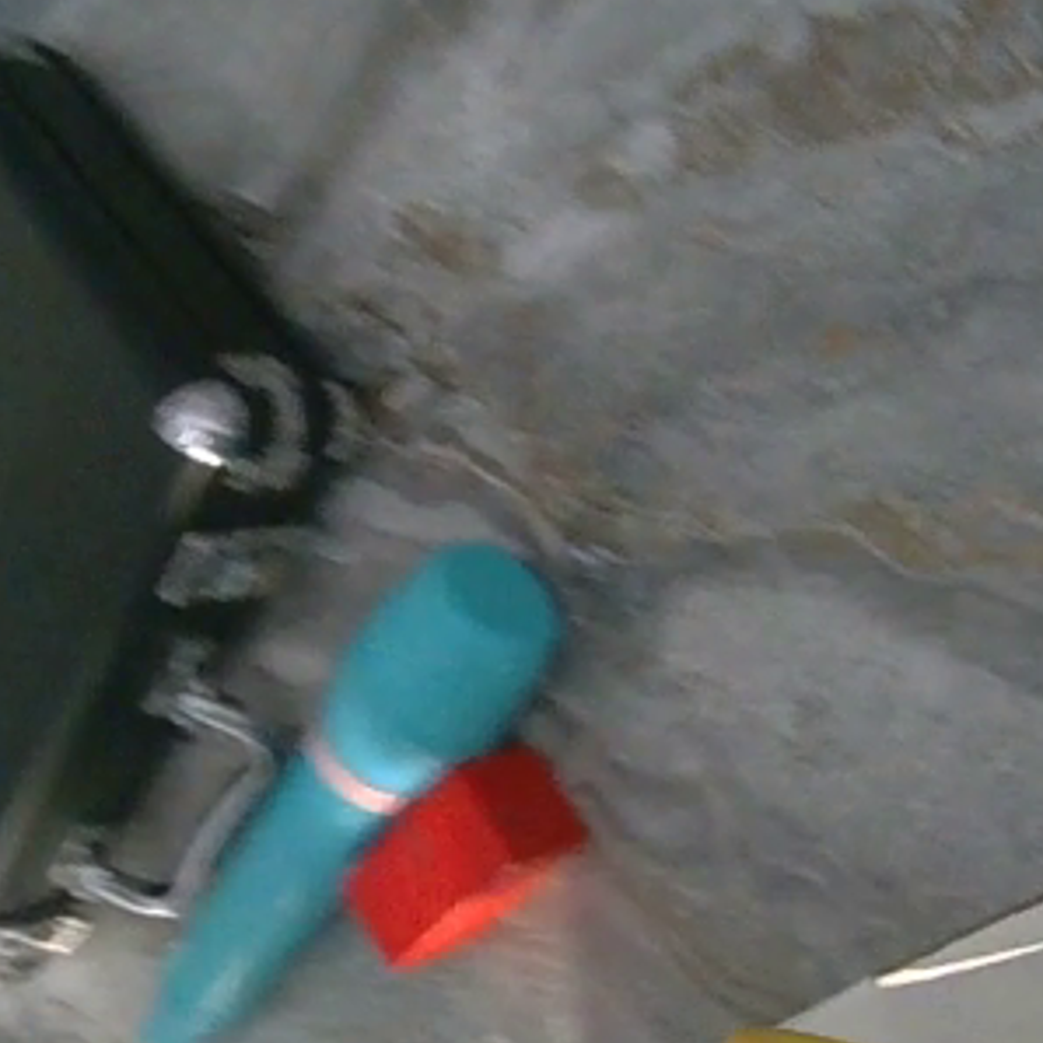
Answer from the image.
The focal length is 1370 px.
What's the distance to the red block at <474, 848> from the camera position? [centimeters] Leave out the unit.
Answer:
33.8
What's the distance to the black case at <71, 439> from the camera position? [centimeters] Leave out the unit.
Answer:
38.7
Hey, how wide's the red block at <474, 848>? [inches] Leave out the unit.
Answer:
1.5
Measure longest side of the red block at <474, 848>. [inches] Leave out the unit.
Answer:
2.6
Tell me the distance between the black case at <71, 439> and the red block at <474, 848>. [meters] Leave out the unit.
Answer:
0.160
